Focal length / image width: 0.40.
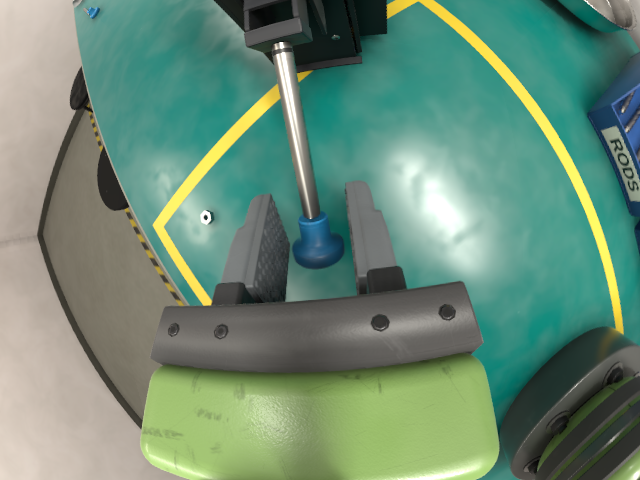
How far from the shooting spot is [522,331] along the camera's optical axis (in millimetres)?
153

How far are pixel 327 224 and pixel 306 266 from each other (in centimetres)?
2.1

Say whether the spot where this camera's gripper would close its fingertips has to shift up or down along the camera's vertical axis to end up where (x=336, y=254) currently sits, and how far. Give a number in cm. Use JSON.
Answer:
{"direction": "down", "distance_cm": 1.8}

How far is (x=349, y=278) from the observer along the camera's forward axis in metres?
0.179

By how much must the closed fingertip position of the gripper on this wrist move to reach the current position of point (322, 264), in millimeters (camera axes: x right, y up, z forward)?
(4, -23, -17)

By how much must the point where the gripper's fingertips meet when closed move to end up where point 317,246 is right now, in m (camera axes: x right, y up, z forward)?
(0.002, -0.015, -0.016)

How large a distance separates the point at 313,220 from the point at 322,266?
0.068ft

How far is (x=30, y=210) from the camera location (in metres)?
1.328

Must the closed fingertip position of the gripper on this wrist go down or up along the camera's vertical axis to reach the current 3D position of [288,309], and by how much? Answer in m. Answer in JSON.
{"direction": "down", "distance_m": 0.031}

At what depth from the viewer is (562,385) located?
11.6 cm

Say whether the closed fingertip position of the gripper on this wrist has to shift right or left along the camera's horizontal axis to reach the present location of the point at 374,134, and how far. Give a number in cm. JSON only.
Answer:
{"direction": "right", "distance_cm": 3.9}

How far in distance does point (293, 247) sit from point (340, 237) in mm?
23

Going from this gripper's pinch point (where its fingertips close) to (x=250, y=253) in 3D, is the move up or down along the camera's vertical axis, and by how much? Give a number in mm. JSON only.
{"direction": "down", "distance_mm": 17}

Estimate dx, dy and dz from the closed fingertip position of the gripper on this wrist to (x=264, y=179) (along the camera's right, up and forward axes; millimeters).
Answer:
(-38, 33, 52)

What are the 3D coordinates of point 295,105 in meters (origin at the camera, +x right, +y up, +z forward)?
(-0.009, 0.051, 0.088)

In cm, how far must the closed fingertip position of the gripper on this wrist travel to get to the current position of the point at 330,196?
4.8

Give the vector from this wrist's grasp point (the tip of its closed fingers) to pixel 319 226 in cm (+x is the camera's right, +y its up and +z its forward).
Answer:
(0.3, -0.6, -1.9)

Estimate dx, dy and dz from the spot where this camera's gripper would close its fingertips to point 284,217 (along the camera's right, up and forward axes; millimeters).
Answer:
(-23, 4, 53)

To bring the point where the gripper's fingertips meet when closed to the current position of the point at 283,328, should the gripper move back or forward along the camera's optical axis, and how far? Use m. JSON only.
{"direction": "back", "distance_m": 0.067}

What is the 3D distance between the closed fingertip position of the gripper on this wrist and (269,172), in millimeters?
72
